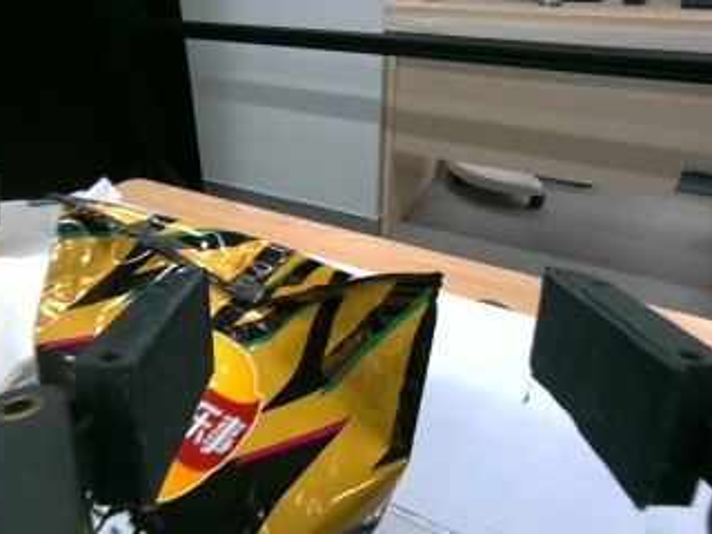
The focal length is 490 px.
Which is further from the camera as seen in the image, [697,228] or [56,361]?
[697,228]

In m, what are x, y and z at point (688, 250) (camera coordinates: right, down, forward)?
(1.113, -0.056, 1.666)

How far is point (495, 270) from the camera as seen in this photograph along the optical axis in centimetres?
51.6

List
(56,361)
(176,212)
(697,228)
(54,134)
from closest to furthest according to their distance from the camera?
1. (56,361)
2. (176,212)
3. (54,134)
4. (697,228)

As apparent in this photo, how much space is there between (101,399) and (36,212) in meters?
0.41

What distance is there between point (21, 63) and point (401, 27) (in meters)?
1.04

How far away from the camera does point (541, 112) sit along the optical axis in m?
1.32

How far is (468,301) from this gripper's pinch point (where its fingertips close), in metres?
0.35

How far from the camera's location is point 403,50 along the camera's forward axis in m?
1.07

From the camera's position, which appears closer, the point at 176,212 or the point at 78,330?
the point at 78,330

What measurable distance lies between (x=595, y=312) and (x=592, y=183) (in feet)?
4.70

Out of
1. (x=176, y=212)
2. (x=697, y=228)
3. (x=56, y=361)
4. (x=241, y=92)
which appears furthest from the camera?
(x=697, y=228)

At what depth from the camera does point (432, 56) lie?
1.05m

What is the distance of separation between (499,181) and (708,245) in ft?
2.37

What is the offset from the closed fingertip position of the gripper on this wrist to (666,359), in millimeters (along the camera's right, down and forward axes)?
(39, 6, -44)

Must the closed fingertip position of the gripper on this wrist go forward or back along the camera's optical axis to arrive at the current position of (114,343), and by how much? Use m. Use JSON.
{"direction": "back", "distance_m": 0.045}

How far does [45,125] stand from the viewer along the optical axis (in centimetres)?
136.9

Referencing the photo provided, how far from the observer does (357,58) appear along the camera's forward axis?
1415 mm

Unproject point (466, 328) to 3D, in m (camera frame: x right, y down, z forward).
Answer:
(0.092, 0.051, 0.412)

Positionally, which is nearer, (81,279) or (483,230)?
(81,279)

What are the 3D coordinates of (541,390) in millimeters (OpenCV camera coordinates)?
(135, 90, 358)

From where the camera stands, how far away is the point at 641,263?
1.59 meters

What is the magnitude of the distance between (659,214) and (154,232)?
2093mm

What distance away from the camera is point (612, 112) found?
1244 mm

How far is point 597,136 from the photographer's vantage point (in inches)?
50.74

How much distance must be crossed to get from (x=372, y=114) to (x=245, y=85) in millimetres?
461

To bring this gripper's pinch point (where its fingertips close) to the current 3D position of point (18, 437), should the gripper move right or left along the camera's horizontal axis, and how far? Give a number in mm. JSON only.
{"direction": "left", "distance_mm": 42}
